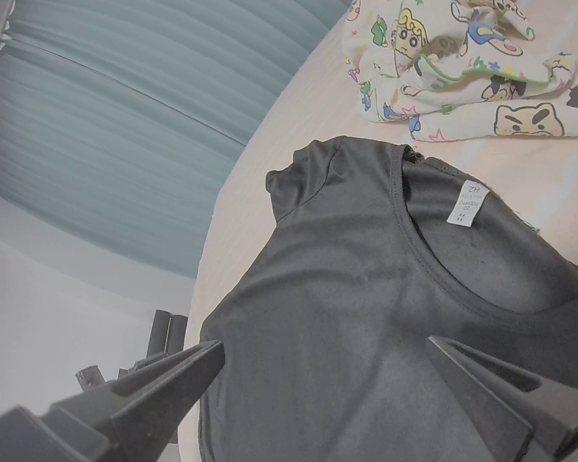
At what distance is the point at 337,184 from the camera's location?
26.5cm

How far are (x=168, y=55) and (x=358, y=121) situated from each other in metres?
1.51

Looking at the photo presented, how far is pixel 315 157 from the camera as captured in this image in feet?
1.07

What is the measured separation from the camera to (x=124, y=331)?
1.73m

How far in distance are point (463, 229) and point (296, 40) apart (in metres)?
1.58

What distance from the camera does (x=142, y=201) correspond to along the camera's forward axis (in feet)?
5.93

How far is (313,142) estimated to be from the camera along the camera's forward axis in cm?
34.8

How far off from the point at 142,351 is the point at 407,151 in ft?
8.02

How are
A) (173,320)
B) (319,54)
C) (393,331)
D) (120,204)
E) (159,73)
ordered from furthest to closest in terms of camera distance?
(173,320)
(120,204)
(159,73)
(319,54)
(393,331)

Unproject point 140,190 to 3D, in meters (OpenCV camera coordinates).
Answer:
(-1.298, -0.348, 1.734)

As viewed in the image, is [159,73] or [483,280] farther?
[159,73]

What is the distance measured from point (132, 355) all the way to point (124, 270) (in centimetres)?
87.2

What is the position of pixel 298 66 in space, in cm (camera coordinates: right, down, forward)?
(3.2, -108.1, 124.9)

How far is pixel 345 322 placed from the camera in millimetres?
184

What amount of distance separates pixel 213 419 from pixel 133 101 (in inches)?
71.19

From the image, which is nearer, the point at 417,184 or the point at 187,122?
the point at 417,184

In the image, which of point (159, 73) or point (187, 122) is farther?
point (187, 122)

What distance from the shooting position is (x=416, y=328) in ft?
0.41

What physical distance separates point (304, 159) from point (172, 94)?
1453 millimetres

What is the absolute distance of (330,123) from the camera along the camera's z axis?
38.1 centimetres

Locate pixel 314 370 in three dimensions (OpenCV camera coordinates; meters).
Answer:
(0.022, 0.136, 0.192)

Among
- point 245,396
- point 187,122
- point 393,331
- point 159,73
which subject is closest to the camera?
point 393,331

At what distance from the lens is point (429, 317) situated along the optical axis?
0.397 ft
